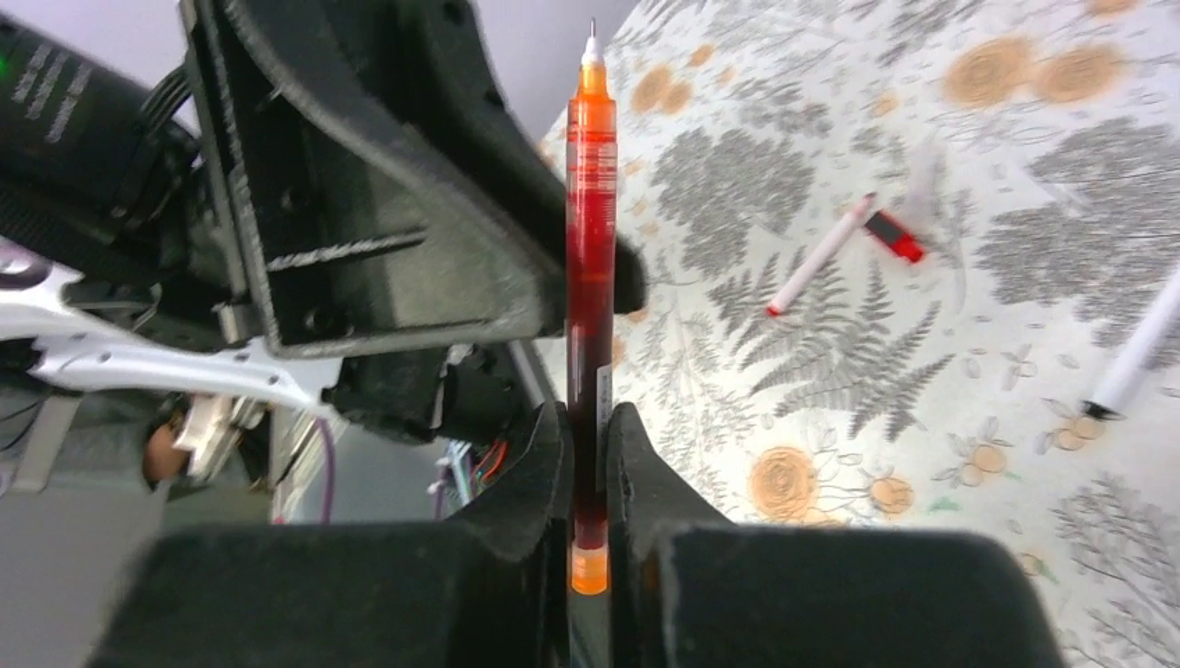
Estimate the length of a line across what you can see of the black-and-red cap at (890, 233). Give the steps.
True size ≈ 3.4 cm
Opposite edges: (871, 216), (921, 260)
Size in pixels = √((921 - 871)² + (260 - 216)²) = 67 px
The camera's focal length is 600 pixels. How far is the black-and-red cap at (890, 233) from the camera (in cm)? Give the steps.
Distance = focal length · true size / size in pixels = 600 · 3.4 / 67 = 30.4 cm
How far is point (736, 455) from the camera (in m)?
0.35
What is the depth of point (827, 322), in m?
0.33
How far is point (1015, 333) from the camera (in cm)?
26.1
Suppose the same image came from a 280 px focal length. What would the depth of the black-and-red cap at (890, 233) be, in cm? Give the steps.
Distance = focal length · true size / size in pixels = 280 · 3.4 / 67 = 14.2 cm
